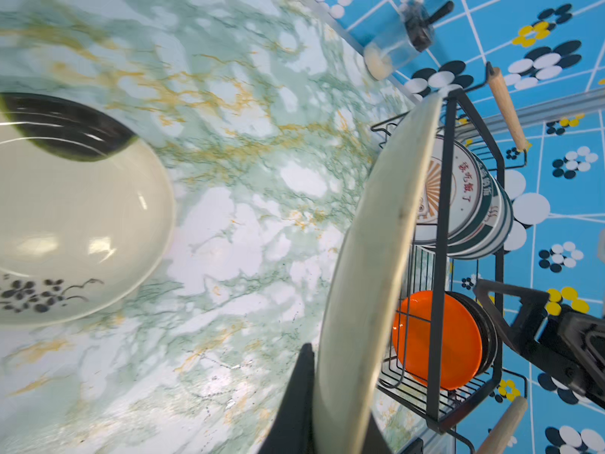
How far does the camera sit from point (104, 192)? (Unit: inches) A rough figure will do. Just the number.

9

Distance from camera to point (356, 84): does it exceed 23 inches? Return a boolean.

false

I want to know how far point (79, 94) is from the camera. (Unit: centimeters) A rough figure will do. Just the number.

21

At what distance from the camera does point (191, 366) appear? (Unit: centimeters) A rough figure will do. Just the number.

27

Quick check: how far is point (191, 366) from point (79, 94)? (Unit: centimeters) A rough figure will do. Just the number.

25

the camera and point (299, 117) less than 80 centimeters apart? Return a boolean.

true

